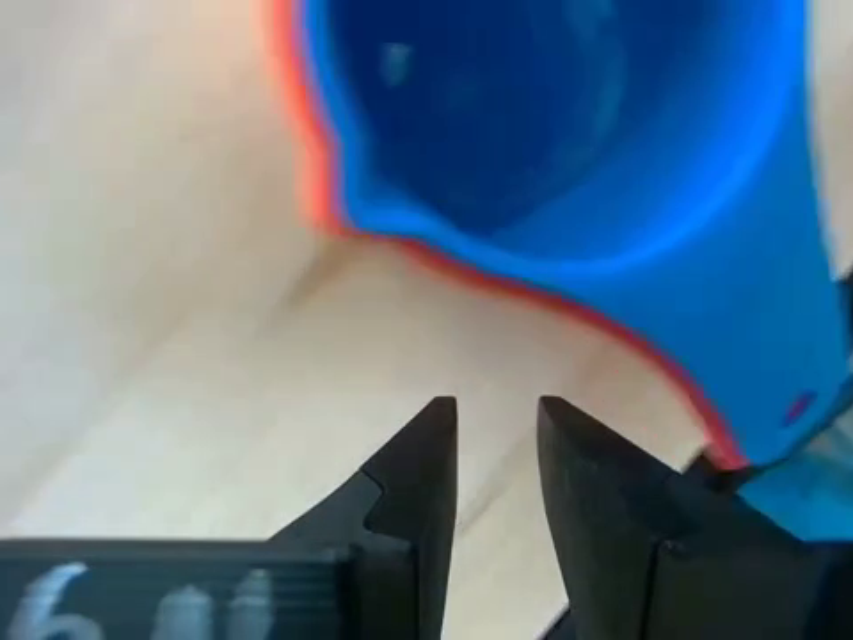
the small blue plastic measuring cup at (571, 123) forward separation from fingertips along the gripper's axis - 1.7 inches.
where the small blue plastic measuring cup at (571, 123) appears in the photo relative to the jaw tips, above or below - Above.
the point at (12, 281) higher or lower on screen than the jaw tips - Higher.
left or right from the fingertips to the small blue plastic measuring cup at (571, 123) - Right.
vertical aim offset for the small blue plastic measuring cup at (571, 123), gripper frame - 2.1 inches up.
